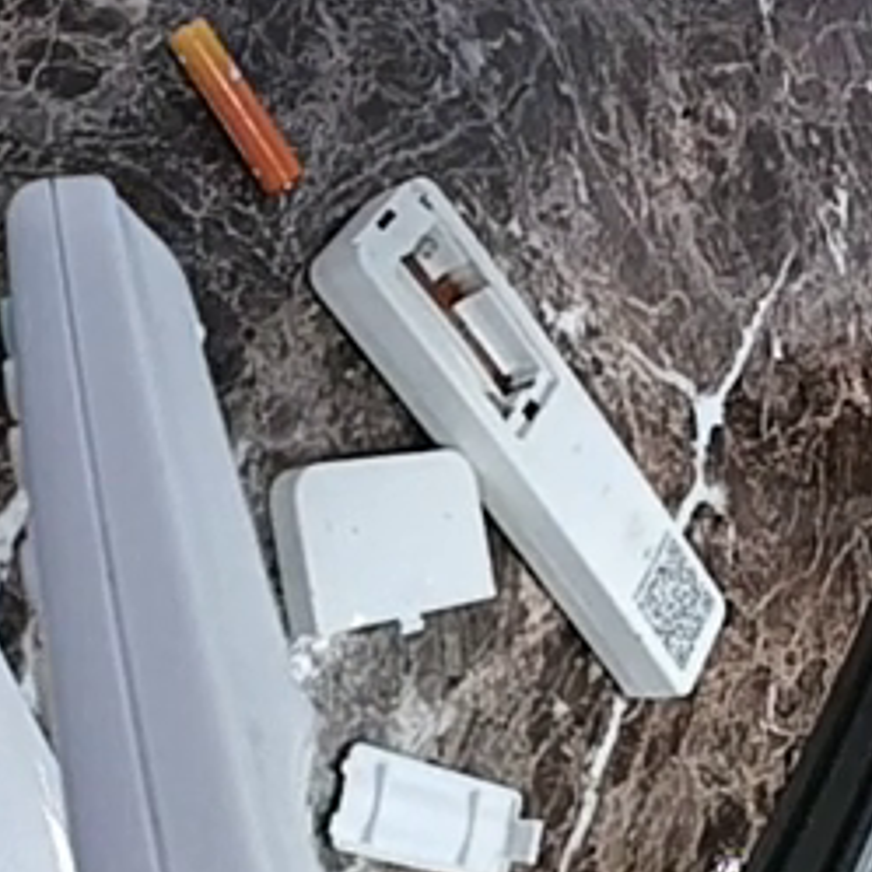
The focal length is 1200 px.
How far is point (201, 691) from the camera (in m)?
0.09
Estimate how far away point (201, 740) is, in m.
0.08
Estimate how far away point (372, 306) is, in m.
0.26
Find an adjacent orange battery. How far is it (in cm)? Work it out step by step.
Position in the image: (208, 64)
Opposite edges: (182, 25), (289, 186)
Size in pixels = √((289 − 182)² + (186 − 25)²) = 193 px
Physical size ≈ 4.4 cm
Depth = focal length × physical size ÷ size in pixels = 1200 × 4.4 ÷ 193 = 27.4 cm
